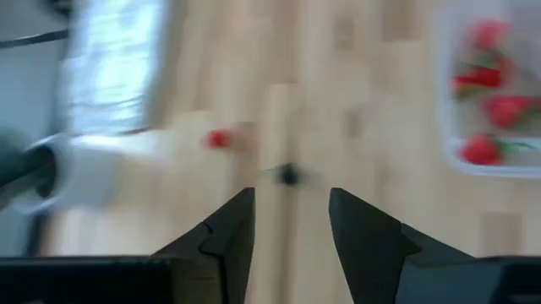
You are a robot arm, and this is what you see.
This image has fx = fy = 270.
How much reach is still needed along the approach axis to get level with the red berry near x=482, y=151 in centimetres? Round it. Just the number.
14
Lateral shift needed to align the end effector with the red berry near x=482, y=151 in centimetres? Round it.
right 18
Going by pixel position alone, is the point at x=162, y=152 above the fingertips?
yes
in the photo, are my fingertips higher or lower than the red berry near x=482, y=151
lower
